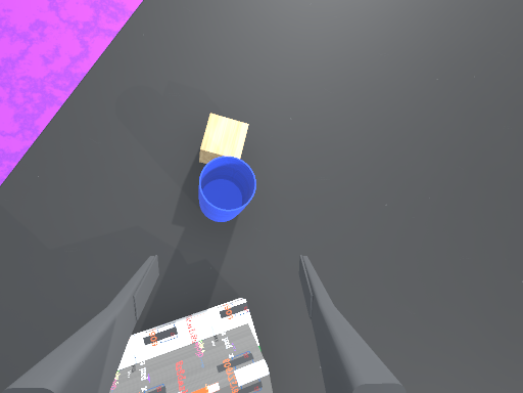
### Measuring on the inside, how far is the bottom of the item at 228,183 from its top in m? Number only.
0.06

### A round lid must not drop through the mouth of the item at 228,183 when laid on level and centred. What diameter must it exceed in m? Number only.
0.04

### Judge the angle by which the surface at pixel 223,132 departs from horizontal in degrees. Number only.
0

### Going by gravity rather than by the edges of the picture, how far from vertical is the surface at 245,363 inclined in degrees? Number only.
34

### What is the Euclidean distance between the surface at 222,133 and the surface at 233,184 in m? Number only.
0.05

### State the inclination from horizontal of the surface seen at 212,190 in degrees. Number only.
0

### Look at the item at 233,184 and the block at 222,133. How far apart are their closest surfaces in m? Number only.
0.01

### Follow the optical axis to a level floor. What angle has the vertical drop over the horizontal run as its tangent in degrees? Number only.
73

